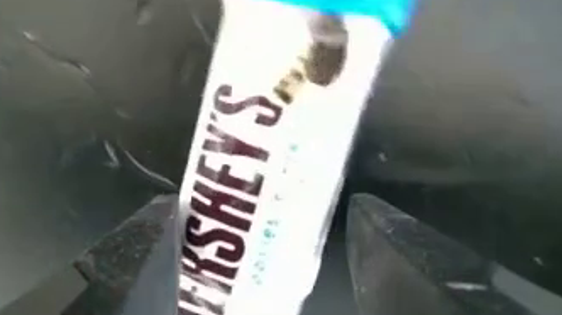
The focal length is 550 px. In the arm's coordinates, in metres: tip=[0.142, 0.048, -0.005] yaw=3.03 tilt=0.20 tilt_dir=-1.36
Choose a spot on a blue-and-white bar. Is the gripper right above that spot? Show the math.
Blue-and-white bar: pixel (278, 165)
Spot straight below the gripper: (271, 220)
Gap right in the image ≈ 0.002 m
Gap up in the image ≈ 0.013 m
Image right, in the arm's axes = (cos(yaw), sin(yaw)) = (cos(3.03), sin(3.03)) = (-0.994, 0.111)
Image up, in the arm's axes = (-sin(yaw), cos(yaw)) = (-0.111, -0.994)
Move = gap right * image right + gap up * image up = 0.002 * (-0.994, 0.111) + 0.013 * (-0.111, -0.994) = (-0.003, -0.013) m
Goal = tip + move = (0.142, 0.048) + (-0.003, -0.013) = (0.139, 0.035) m
Distance to move = sqrt((-0.003)^2 + (-0.013)^2) = 0.013 m
Lined up (within 0.02 m)? 0.013 < 0.02, so yes
